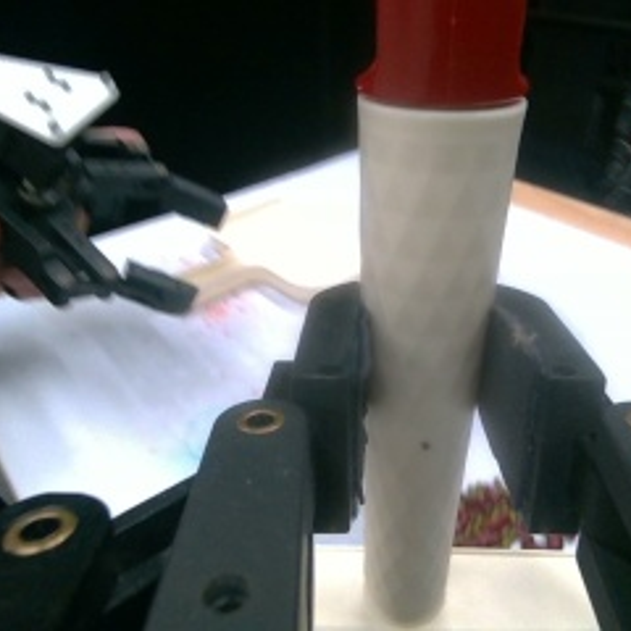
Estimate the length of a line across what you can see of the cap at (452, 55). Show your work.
Real size ≈ 1.8 cm
Endpoints: (377, 55), (519, 55)
Size in pixels = 519 - 377 = 142 px
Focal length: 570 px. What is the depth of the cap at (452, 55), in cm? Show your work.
Depth = focal length · real size / size in pixels = 570 · 1.8 / 142 = 7.2 cm
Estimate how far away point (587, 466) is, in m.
0.077
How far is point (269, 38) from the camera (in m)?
1.324
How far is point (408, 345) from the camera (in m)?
0.090
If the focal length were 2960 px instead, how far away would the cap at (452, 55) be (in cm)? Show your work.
Depth = focal length · real size / size in pixels = 2960 · 1.8 / 142 = 37.5 cm
